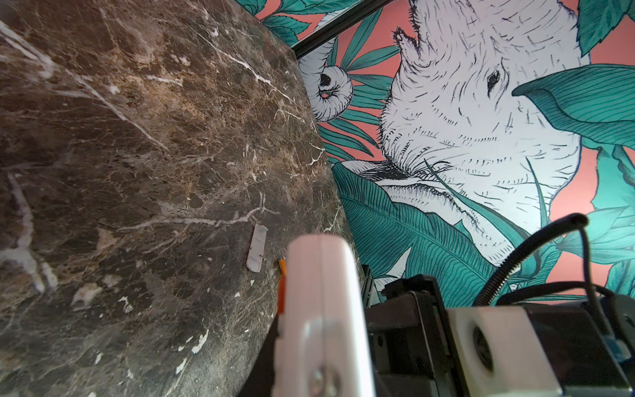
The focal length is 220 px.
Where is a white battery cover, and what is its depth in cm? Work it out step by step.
Pixel: (256, 252)
Edges: (252, 271), (261, 225)
Apparent span = √((261 - 252)² + (271 - 225)²) = 47 px
True span ≈ 6.2 cm
Depth = focal length · true span / apparent span = 220 · 6.2 / 47 = 29.0 cm
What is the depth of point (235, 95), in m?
0.36
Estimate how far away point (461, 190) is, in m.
0.65
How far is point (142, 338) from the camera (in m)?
0.17
